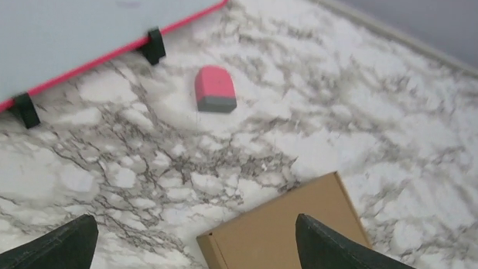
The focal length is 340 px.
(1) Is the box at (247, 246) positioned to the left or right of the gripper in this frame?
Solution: Pretty sure it's right.
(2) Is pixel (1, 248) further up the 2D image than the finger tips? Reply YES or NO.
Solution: NO.
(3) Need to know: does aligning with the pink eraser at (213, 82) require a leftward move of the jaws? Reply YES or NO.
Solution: NO
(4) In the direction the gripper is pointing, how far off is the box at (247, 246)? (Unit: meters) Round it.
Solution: Looks like 0.08 meters.
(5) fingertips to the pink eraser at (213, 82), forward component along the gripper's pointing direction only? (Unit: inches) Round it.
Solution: That'd be 10 inches.
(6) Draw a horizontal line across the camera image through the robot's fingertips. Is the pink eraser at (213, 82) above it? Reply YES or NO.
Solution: YES.
